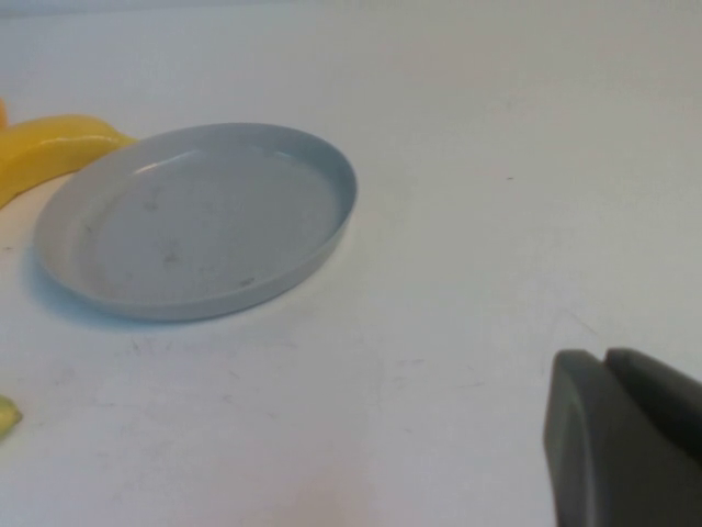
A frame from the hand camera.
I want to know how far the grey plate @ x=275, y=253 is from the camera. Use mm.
389
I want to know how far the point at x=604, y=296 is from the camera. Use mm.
348
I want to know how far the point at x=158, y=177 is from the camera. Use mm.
466
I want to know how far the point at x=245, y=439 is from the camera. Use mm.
290
